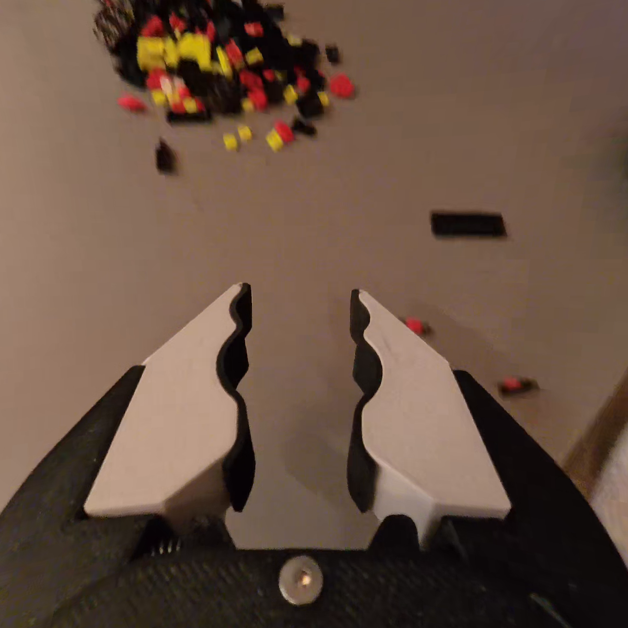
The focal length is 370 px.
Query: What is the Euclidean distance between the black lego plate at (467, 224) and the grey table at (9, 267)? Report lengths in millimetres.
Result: 274
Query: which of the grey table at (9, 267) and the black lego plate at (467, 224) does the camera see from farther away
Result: black lego plate
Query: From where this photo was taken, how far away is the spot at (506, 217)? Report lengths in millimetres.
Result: 256
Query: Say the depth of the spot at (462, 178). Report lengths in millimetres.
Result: 262
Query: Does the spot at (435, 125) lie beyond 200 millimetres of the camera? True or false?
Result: true
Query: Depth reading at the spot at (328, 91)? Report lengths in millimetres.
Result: 271
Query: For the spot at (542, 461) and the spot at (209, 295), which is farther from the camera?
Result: spot at (209, 295)
